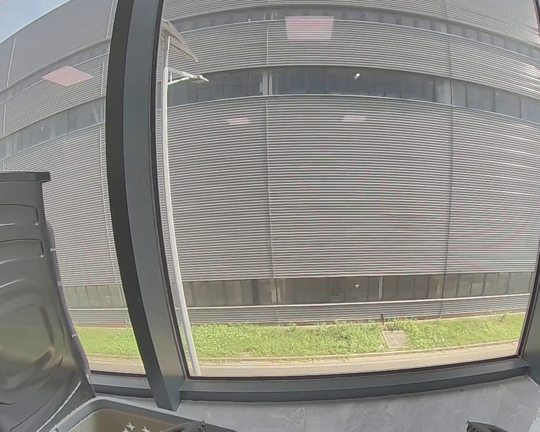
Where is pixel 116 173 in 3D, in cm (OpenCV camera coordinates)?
(-43.8, -13.4, 78.6)

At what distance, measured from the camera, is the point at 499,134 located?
777 millimetres

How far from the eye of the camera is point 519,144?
0.766m

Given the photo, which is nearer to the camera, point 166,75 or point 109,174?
point 109,174

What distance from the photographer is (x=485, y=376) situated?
0.740 metres

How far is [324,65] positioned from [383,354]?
101.6 cm

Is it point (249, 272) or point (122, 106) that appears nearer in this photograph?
point (122, 106)

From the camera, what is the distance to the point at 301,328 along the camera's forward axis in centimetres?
90.9

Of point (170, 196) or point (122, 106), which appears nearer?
point (122, 106)

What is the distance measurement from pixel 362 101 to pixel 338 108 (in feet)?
0.257

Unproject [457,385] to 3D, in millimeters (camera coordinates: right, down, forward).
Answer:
(698, 618, 754)

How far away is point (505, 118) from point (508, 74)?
176 mm

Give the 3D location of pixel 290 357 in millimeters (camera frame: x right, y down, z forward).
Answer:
(63, 510, 921)

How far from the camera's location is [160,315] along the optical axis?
87.8 cm

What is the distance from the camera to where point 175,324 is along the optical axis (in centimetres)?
95.9

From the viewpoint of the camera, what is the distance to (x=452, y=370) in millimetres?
805

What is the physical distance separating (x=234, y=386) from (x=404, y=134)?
1059mm

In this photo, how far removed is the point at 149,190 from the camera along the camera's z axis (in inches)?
35.71

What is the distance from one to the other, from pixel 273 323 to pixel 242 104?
2.381ft

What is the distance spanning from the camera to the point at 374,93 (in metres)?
0.829

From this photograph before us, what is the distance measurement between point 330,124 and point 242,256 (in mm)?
500
